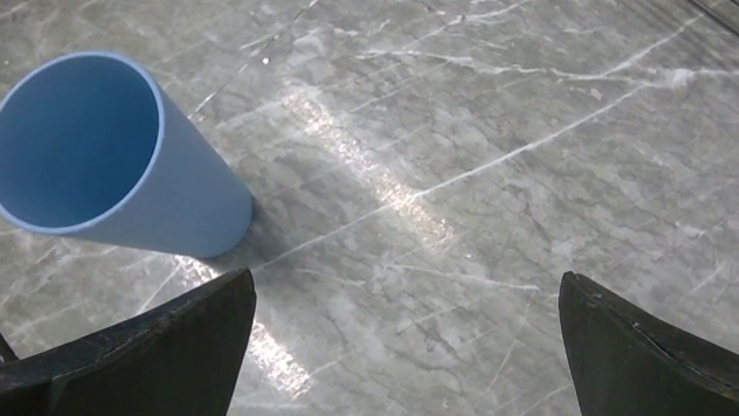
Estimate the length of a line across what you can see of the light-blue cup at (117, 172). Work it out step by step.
True size ≈ 8.2 cm
Endpoints: (107, 242), (134, 63)
Size in pixels = √((134 − 107)² + (242 − 63)²) = 181 px
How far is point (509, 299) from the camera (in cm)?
32.4
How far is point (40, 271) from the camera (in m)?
0.36
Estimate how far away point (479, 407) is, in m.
0.31
